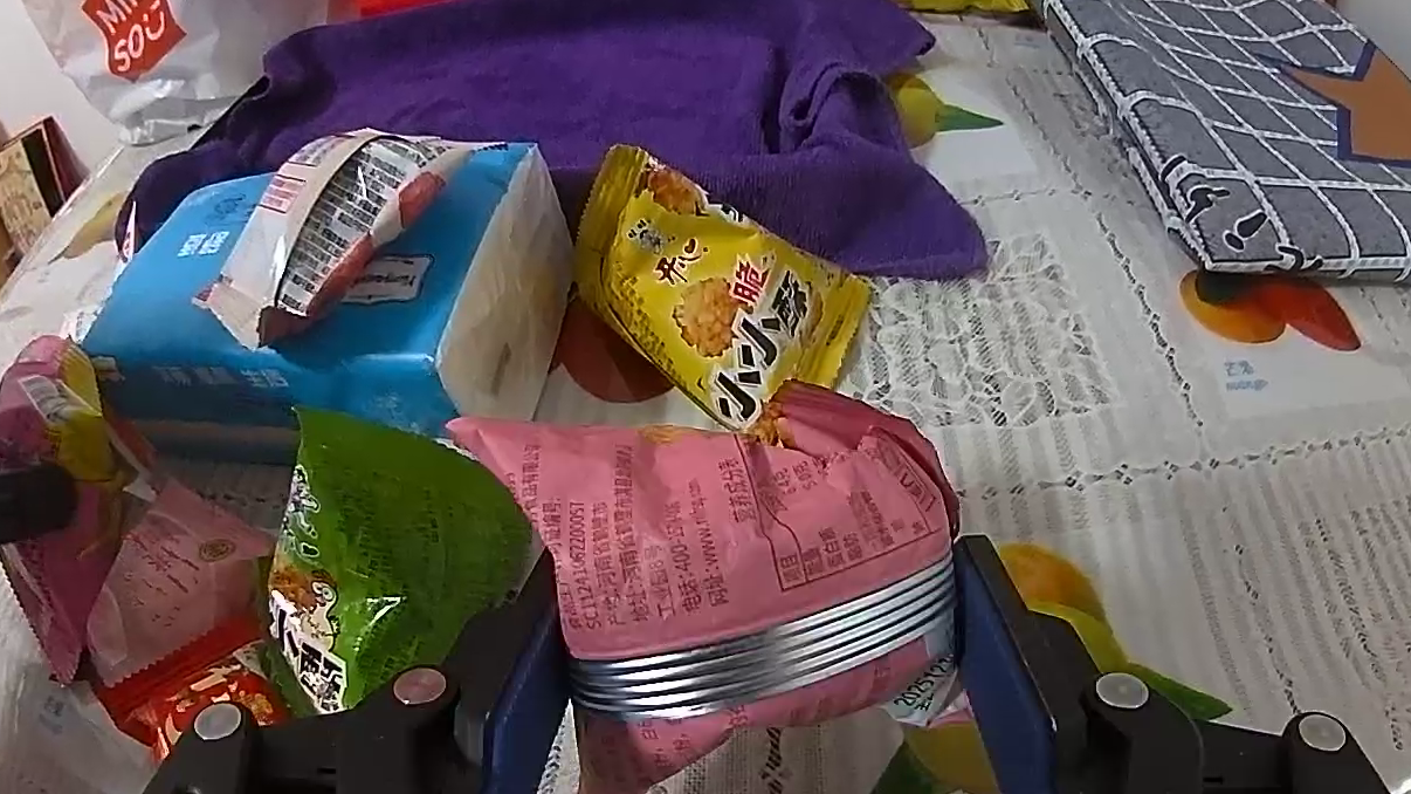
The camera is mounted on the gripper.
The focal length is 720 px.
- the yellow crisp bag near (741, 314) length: 8.1 centimetres
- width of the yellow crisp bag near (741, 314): 4.3 centimetres
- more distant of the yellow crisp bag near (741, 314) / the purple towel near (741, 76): the purple towel
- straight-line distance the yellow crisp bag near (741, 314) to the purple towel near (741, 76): 17.5 centimetres
